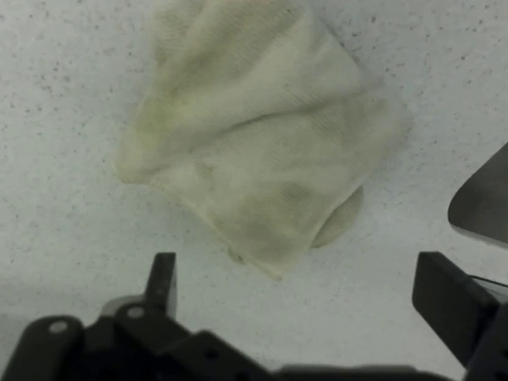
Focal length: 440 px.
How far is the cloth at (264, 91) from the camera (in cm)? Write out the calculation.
Physical size ~ 13.1 cm
Edge pixels: (189, 207), (314, 16)
Size in the image = sqrt((314 - 189)**2 + (207 - 16)**2) = 228 px
Depth = focal length * physical size / size in the image = 440 * 13.1 / 228 = 25.3 cm
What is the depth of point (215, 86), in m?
0.23
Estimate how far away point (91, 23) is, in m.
0.21
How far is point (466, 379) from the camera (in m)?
0.08
